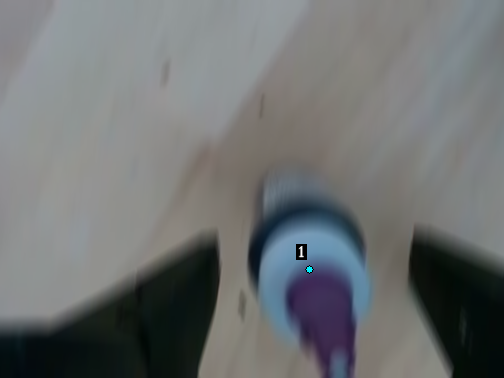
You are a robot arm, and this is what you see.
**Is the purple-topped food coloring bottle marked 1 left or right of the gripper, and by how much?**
left: 0.3 centimetres

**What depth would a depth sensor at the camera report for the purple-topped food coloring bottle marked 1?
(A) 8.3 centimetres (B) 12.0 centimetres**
(A) 8.3 centimetres

